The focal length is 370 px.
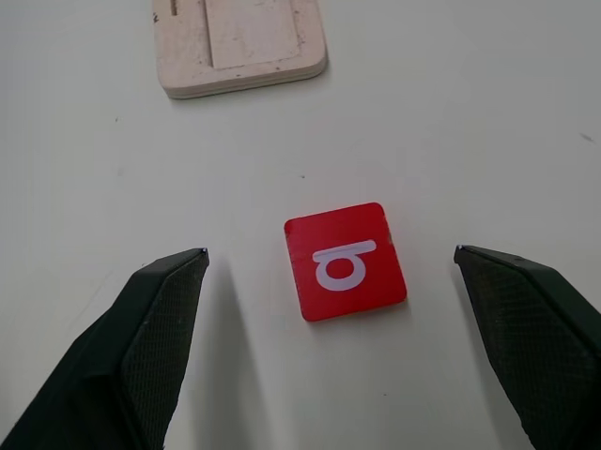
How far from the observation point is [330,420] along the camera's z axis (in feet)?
0.342

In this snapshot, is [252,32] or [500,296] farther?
[252,32]

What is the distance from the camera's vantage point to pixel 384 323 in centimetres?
11.0

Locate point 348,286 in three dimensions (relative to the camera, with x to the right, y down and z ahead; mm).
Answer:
(15, 17, 103)

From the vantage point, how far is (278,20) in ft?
0.454

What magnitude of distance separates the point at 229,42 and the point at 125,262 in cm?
8.7

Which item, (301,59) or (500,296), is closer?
(500,296)

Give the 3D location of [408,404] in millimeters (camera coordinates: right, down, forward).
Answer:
(32, 51, 104)

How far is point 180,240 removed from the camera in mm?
120

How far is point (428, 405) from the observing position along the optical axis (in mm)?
104

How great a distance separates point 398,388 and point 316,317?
32mm

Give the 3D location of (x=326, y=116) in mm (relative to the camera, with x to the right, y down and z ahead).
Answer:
(11, -39, 132)

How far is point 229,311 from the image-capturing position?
0.371 ft

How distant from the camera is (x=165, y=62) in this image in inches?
5.28

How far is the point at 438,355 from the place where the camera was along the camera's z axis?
0.107m

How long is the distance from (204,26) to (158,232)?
0.079 meters

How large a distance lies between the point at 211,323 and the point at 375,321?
0.049m

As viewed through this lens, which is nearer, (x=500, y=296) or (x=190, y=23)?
(x=500, y=296)

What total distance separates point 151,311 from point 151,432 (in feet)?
0.071

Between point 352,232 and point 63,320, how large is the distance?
0.311 feet

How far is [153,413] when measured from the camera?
66 mm
